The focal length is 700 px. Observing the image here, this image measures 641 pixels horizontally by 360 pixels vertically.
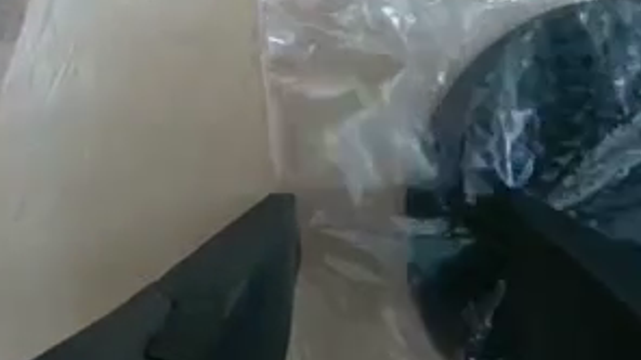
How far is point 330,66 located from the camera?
0.097 m

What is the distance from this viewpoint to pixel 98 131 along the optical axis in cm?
9.2

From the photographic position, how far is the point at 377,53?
9.8cm

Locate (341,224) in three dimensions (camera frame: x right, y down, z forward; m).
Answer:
(0.003, 0.006, 0.101)

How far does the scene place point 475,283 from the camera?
0.104 meters

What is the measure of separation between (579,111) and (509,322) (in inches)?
1.26

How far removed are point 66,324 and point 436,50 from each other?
2.46 inches

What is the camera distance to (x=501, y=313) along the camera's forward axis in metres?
0.104

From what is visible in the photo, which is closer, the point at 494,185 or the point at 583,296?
the point at 583,296

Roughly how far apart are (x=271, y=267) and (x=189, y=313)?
0.66 inches

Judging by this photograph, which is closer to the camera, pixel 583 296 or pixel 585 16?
pixel 583 296

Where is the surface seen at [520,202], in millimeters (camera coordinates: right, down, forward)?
(28, 3, 100)

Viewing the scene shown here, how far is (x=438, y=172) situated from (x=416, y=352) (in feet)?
0.087

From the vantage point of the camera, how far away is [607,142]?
10.2 centimetres

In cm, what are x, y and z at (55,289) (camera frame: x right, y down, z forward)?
(-3.4, 1.4, 9.4)

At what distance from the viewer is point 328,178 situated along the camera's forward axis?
10.0 cm

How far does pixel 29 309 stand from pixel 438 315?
2.21 inches

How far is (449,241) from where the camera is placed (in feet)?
0.338

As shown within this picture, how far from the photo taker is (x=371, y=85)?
0.099 metres

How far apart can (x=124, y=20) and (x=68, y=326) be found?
0.041 metres
